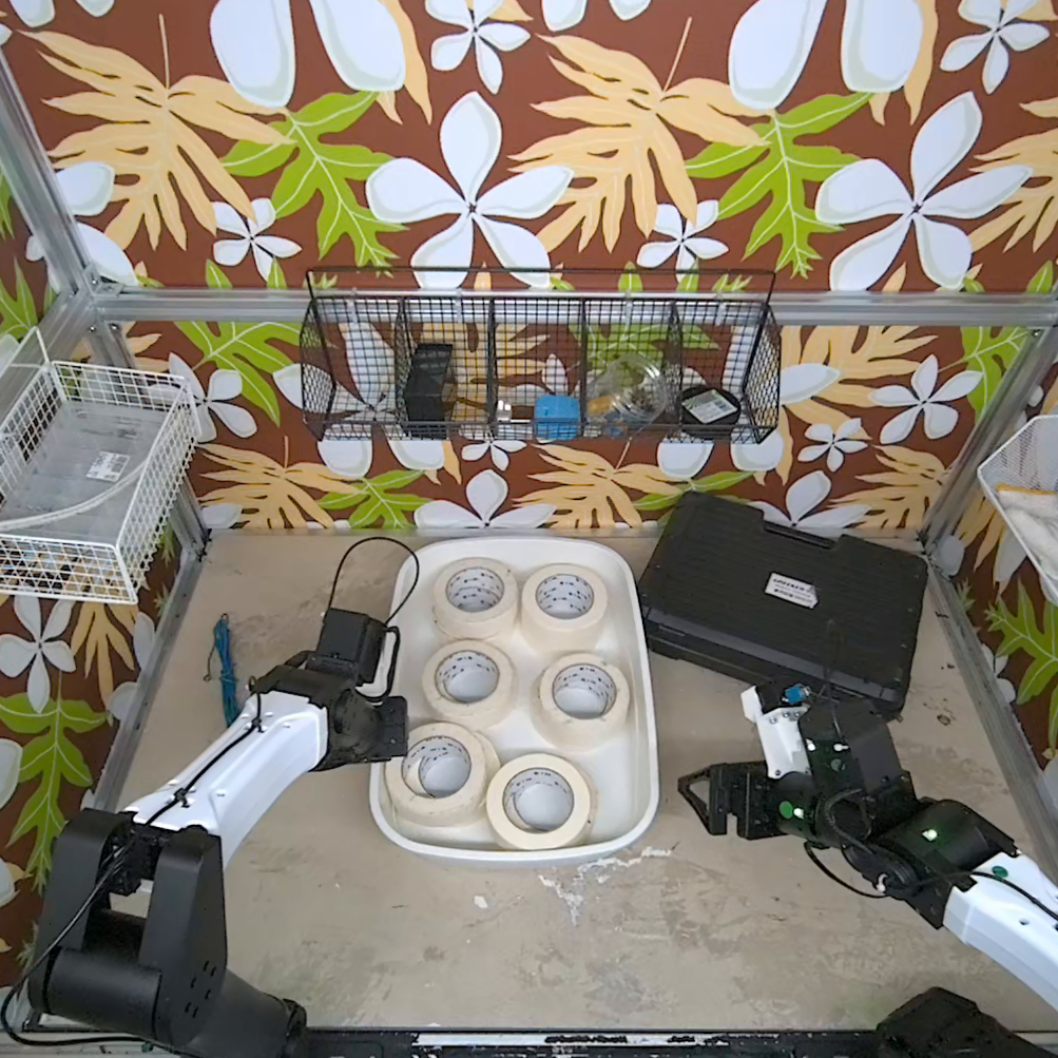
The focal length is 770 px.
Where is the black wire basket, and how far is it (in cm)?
(416, 369), 101.5 cm
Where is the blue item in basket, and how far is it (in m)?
(558, 417), 0.969 m
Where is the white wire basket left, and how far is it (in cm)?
(88, 474), 79.6 cm
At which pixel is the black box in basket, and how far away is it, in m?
(428, 370), 1.018 m
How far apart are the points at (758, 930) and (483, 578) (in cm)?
56.8
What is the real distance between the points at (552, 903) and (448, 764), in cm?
21.1
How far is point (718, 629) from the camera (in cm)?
102.1
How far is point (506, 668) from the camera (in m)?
0.98
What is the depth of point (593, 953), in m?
0.83
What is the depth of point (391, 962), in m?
0.83
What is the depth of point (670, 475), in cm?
119.5
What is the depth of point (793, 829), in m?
0.69
